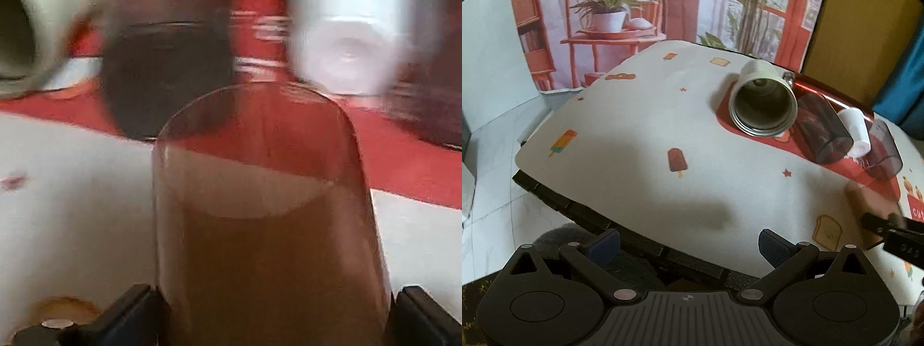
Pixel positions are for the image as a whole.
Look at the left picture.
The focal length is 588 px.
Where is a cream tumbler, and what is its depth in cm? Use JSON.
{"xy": [6, 11], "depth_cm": 30.4}
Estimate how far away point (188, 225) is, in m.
0.128
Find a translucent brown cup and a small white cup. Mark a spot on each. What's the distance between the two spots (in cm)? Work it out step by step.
Translucent brown cup: at (273, 278), depth ≈ 11.5 cm
Small white cup: at (351, 18), depth ≈ 22.9 cm
Difference across the image ≈ 8.5 cm
Depth difference = 22.9 − 11.5 = 11.4 cm
Straight-line distance = √(difference across the image² + depth difference²) = √(8.5² + 11.4²) = 14.2 cm
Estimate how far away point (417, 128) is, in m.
0.243
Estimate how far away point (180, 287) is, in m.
0.120
